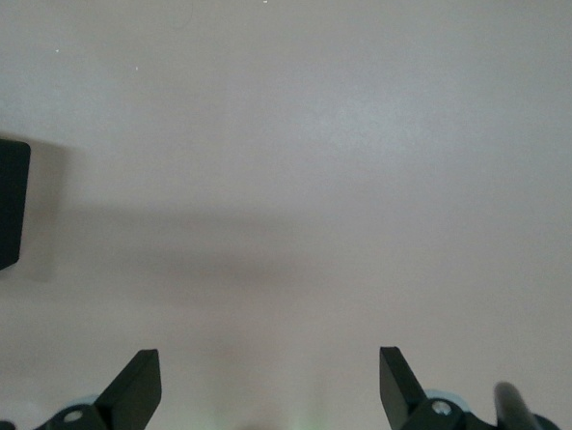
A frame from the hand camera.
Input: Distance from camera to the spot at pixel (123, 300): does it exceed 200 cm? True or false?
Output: False.
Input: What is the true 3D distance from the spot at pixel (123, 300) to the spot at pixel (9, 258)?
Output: Around 20.3 cm.
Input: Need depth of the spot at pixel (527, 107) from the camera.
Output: Around 60.3 cm.
